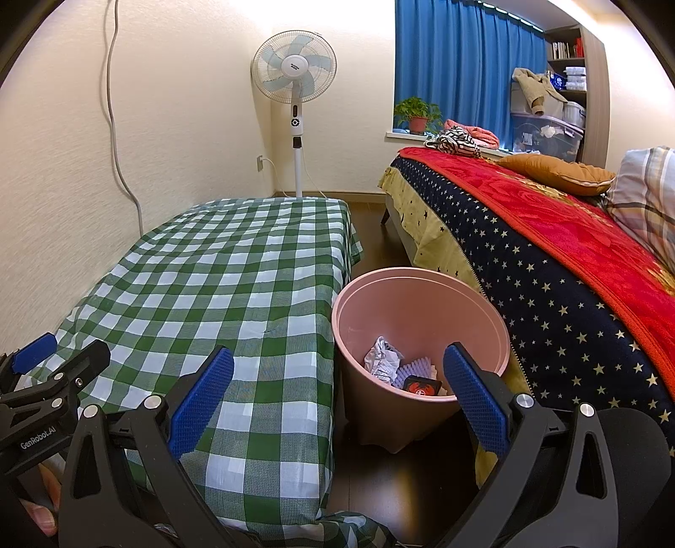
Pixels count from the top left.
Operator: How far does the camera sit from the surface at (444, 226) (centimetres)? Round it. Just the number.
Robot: 53
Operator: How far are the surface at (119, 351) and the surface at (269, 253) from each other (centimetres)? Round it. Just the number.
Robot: 30
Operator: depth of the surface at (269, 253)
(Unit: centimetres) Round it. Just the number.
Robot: 44
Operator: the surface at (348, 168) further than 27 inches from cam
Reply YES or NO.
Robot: YES
